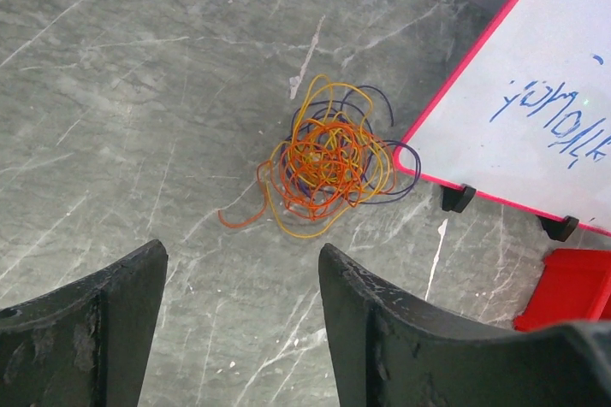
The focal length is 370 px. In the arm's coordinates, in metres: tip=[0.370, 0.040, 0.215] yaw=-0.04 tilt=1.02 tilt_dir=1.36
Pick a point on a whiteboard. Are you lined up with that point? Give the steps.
Whiteboard: at (513, 135)
Where the gripper would land if lowered straight down: (189, 244)
Offset right in the image ≈ 0.296 m
Offset up in the image ≈ 0.109 m
Image right, in the arm's axes = (cos(yaw), sin(yaw)) = (cos(-0.04), sin(-0.04)) = (0.999, -0.040)
Image up, in the arm's axes = (-sin(yaw), cos(yaw)) = (0.040, 0.999)
Move = offset right * image right + offset up * image up = 0.296 * (0.999, -0.040) + 0.109 * (0.040, 0.999) = (0.300, 0.097) m
Target = tip + move = (0.370, 0.040) + (0.300, 0.097) = (0.670, 0.137) m
Distance to move = sqrt(0.300^2 + 0.097^2) = 0.315 m
Lined up (within 0.02 m)? 0.315 >= 0.02, so no
